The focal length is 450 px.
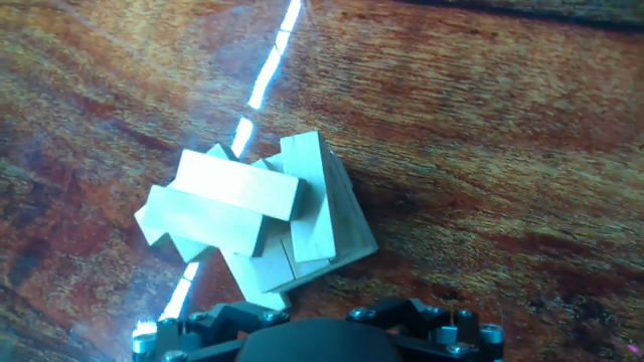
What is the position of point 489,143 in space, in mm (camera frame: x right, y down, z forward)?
(118, -24, 326)

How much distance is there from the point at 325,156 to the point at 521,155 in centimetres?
14.4

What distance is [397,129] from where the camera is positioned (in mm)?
346

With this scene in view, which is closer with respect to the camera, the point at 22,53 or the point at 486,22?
the point at 486,22

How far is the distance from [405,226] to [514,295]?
3.34 inches

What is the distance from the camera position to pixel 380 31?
36.3cm

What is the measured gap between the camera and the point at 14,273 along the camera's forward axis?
0.419 metres

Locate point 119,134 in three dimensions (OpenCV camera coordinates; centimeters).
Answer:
(-18.7, -3.9, 41.6)

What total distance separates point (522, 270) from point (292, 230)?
0.161 meters

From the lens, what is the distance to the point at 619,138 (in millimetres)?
304

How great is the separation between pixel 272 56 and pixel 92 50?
190mm

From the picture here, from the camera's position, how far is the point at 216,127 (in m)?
0.389

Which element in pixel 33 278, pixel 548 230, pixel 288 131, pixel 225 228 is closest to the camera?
pixel 225 228

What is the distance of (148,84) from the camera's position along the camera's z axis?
0.417 meters

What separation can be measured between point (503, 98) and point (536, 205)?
0.080 metres

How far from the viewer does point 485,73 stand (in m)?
0.335

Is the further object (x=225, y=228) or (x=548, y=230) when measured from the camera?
(x=548, y=230)

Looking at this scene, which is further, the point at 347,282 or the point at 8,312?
the point at 8,312

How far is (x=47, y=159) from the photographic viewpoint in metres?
0.433

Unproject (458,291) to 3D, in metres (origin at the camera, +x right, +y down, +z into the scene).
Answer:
(0.092, 0.079, 0.315)

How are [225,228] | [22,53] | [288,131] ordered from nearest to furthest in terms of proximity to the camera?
[225,228], [288,131], [22,53]

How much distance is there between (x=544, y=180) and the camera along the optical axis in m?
0.312

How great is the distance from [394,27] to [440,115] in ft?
0.266
